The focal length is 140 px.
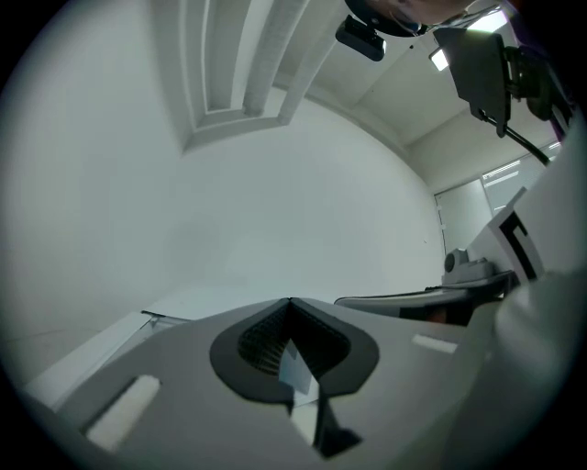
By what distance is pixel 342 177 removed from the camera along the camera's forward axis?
2.833 feet

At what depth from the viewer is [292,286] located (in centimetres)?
59.5

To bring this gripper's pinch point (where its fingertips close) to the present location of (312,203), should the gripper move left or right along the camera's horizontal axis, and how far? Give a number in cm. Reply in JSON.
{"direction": "right", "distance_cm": 10.0}

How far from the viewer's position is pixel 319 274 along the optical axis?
0.657 metres

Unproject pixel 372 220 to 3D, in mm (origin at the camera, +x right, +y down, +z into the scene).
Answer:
(570, -93, 897)

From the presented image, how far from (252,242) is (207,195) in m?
0.284

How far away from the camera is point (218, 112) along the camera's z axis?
624 millimetres

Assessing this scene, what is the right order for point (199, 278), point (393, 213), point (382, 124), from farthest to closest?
point (382, 124)
point (393, 213)
point (199, 278)

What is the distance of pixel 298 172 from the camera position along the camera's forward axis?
73.3 centimetres

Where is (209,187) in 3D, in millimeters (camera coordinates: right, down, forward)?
(-363, -204, 544)

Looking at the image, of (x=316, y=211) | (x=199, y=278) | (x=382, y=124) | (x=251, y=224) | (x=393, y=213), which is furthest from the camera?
(x=382, y=124)

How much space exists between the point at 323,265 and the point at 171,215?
0.721m

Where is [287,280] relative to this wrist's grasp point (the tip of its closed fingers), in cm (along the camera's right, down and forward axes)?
(-2.8, 15.2, 48.4)

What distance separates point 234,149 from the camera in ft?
2.033

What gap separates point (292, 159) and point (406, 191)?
4.640ft

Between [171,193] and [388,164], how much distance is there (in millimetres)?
1815

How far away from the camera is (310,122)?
34.79 inches

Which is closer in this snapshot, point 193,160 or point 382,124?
point 193,160

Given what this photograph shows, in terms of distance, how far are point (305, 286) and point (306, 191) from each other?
0.487 m

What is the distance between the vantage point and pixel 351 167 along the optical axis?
931 millimetres

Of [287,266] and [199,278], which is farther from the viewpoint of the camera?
[287,266]

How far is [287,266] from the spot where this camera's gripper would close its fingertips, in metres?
0.506

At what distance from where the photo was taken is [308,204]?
71.3 cm

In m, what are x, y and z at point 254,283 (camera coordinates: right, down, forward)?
(-0.153, 0.202, 0.541)

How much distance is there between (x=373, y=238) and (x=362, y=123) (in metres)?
1.803

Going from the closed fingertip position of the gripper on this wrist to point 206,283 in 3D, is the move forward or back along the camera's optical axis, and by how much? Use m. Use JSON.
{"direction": "forward", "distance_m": 0.362}

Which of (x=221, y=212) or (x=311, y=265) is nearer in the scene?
(x=221, y=212)
